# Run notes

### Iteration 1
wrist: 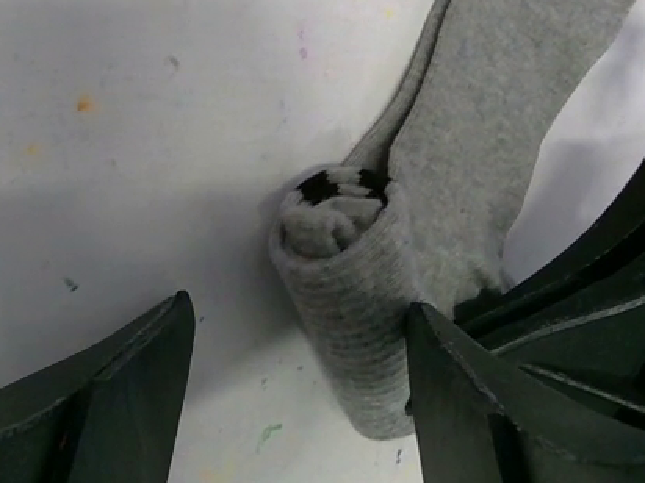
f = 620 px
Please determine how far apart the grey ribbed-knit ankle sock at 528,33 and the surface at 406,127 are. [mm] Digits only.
63

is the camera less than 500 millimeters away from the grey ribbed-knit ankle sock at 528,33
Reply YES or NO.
YES

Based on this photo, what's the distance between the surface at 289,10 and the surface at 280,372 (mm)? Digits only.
101


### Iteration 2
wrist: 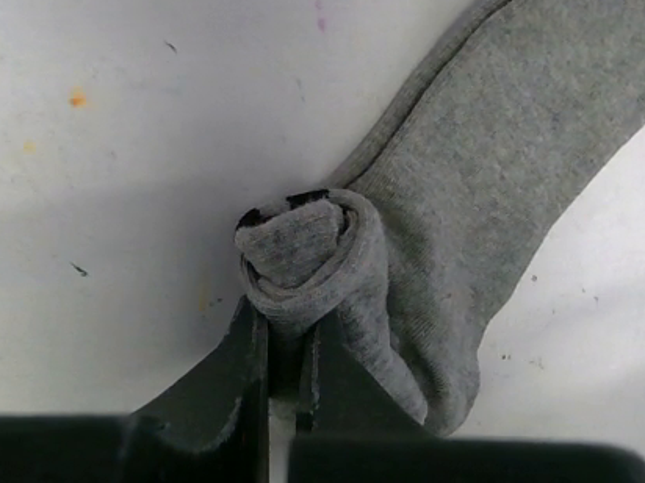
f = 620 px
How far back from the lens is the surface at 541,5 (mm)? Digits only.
167

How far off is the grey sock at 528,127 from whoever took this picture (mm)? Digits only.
182

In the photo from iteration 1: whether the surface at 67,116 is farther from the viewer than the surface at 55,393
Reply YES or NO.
YES

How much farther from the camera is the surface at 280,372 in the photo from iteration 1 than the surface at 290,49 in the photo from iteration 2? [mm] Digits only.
38

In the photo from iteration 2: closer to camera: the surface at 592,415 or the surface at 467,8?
surface at 467,8

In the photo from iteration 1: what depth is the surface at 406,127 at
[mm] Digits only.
183

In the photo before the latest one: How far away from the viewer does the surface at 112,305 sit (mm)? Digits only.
141

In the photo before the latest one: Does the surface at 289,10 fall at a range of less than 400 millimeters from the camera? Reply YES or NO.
YES

